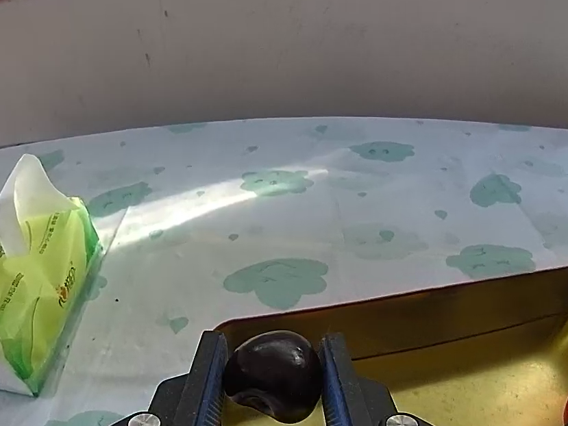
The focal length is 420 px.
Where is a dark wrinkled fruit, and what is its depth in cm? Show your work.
Location: (274, 374)
Endpoints: (259, 411), (294, 332)
Size in the image = sqrt((294 - 259)^2 + (411 - 332)^2) = 86 px
True size: about 2.4 cm
Distance = focal length * true size / size in the image = 420 * 2.4 / 86 = 11.7 cm
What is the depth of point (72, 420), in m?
0.198
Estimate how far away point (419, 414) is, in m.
0.194
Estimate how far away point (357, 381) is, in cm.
9.6
